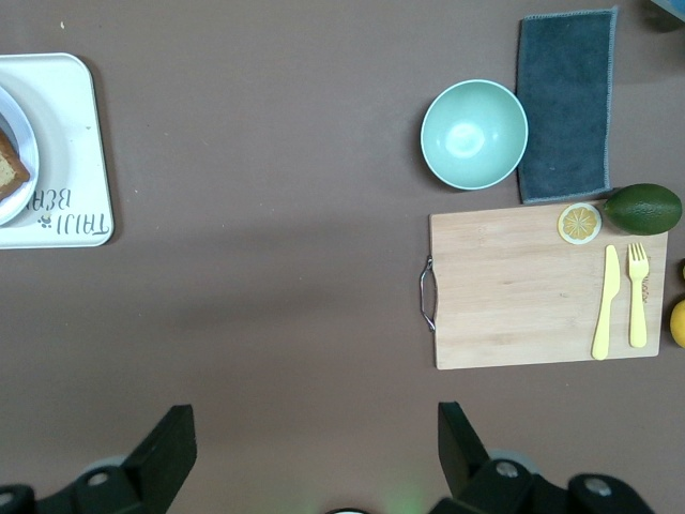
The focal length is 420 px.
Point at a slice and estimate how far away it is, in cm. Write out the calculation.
Position in the image: (579, 224)
Edges: (564, 239), (595, 208)
Size in the image = √((595 - 564)² + (239 - 208)²) = 44 px
Real size ≈ 5.8 cm
Distance from the camera = focal length · real size / size in the image = 420 · 5.8 / 44 = 55.4 cm
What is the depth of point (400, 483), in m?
0.675
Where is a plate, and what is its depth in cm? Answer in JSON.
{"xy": [25, 136], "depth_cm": 58.3}
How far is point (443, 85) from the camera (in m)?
0.551
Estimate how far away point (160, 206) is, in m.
0.599
